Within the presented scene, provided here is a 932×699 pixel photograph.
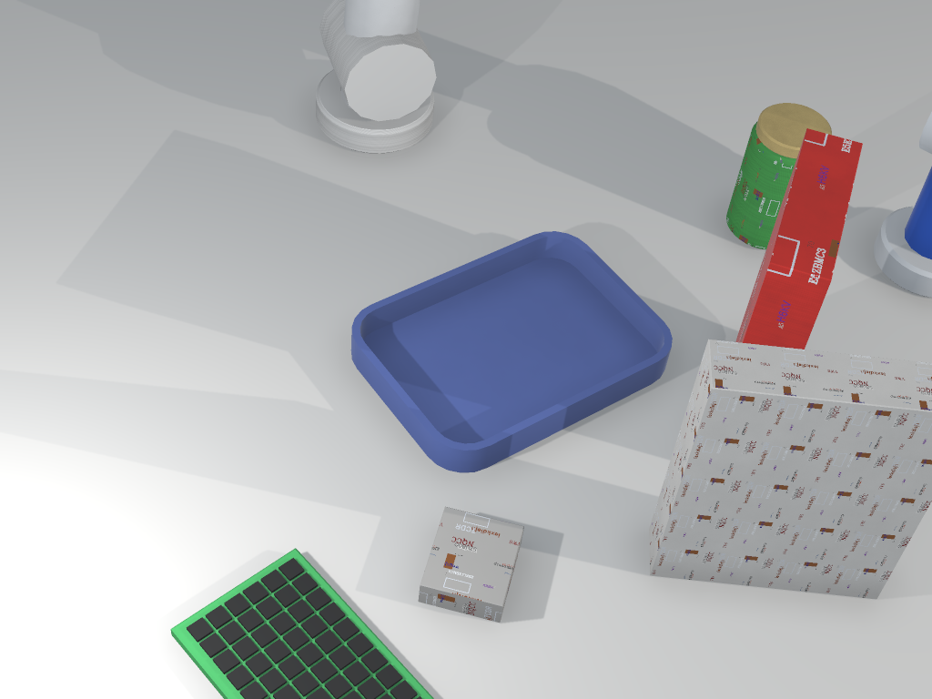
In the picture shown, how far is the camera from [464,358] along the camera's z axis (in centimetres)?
141.7

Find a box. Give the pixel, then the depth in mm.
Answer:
(471, 564), 1224 mm

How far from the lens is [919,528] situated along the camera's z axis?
132.6 centimetres

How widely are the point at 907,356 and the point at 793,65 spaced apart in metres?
0.495

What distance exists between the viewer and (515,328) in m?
1.451

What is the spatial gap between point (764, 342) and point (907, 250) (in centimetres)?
40.4

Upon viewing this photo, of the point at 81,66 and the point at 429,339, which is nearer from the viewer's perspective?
the point at 429,339

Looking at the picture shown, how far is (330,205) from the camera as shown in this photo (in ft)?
5.103

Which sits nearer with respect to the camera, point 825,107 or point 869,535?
point 869,535

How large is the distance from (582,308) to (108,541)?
54.0 cm

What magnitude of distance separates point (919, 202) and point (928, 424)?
492 millimetres

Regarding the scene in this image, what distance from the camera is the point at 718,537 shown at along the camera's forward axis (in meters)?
1.214

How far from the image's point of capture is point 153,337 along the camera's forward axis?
4.613 ft

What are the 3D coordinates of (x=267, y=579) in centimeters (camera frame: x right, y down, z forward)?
(-17.1, 19.8, 121.1)

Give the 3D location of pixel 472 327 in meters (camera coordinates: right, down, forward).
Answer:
(0.007, -0.023, 1.447)

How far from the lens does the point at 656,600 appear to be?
1.249 metres

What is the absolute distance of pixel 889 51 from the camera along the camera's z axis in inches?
72.36

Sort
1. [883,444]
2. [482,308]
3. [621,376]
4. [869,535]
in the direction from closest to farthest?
[883,444] < [869,535] < [621,376] < [482,308]
